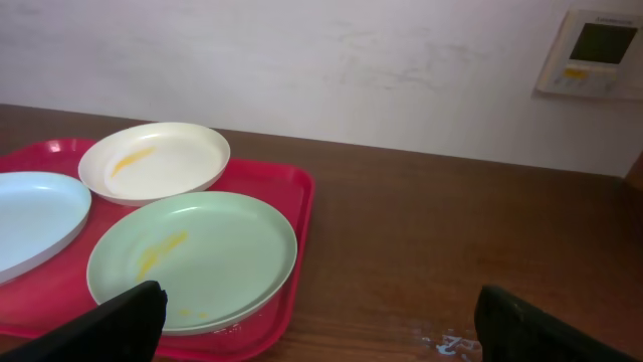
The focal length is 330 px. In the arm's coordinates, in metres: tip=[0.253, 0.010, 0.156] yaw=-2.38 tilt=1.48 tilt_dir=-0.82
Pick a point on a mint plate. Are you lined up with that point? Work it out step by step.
Mint plate: pixel (191, 255)
Spot straight below the gripper: below the picture
Gap right in the picture ≈ -0.115 m
Gap up in the picture ≈ 0.182 m
Picture right, in the arm's axes = (cos(yaw), sin(yaw)) = (cos(-2.38), sin(-2.38)) = (-0.724, -0.690)
Picture up, in the arm's axes = (-sin(yaw), cos(yaw)) = (0.690, -0.724)
Move = gap right × picture right + gap up × picture up = -0.115 × (-0.724, -0.690) + 0.182 × (0.690, -0.724) = (0.209, -0.052) m
New position = tip + move = (0.253, 0.010) + (0.209, -0.052) = (0.462, -0.042) m
Distance to move = √(0.209² + (-0.052)²) = 0.215 m
Lined up (within 0.02 m)? 0.215 ≥ 0.02, so no
